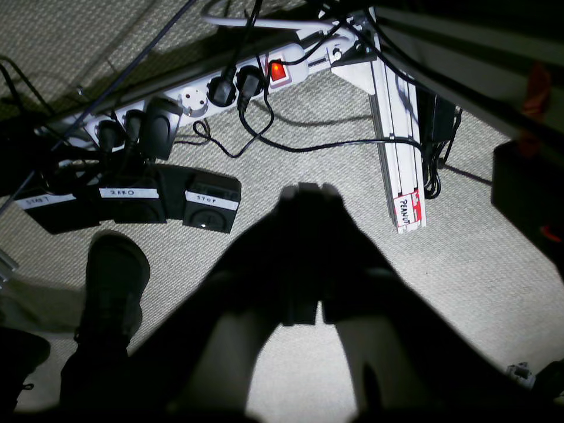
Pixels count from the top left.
the dark shoe seen at x=113, y=282 camera depth - 65.2 cm
camera range to the aluminium frame leg seen at x=402, y=164 - 51.3 cm
closer: the white power strip seen at x=199, y=96 or point x=370, y=16 - point x=370, y=16
point x=379, y=175 camera depth - 56.1 cm
which farther point x=110, y=185 vs point x=119, y=117 - point x=110, y=185
dist point x=427, y=167 to the dark shoe seen at x=113, y=282 - 62.8 cm
point x=402, y=160 depth value - 50.8 cm
